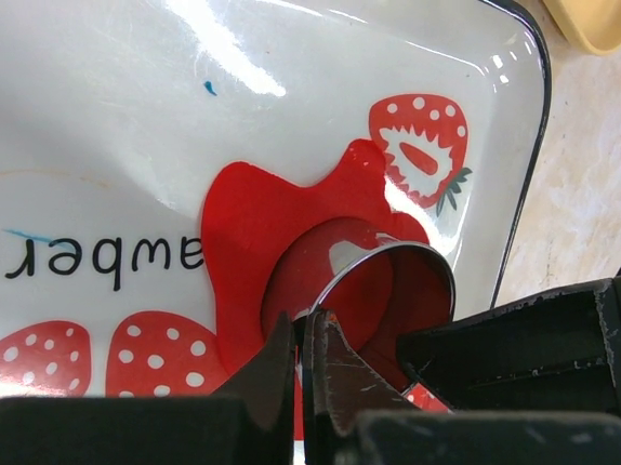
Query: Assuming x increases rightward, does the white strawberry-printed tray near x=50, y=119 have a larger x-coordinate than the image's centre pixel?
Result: no
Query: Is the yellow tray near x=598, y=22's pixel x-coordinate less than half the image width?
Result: no
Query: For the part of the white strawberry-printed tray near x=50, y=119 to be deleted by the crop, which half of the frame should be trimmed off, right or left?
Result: left
